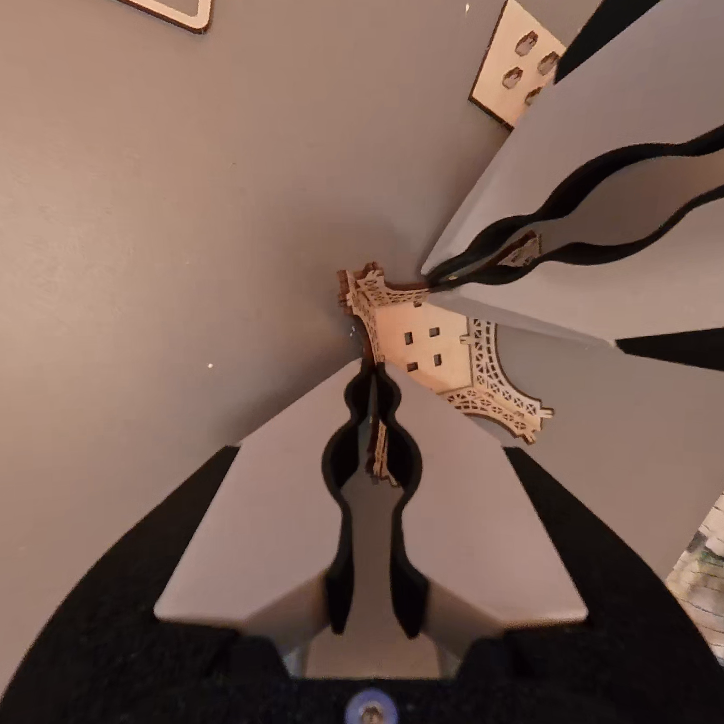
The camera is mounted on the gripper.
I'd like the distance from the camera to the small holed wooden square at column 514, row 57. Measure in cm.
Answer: 16.4 centimeters.
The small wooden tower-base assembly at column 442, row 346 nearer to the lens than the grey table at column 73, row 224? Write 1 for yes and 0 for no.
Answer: 0
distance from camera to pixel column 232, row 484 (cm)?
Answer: 8.5 centimeters.
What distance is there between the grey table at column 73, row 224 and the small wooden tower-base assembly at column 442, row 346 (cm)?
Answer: 12.4 centimeters.
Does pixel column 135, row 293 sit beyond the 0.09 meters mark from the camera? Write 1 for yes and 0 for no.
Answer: 1
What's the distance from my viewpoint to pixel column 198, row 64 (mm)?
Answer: 135 millimeters.
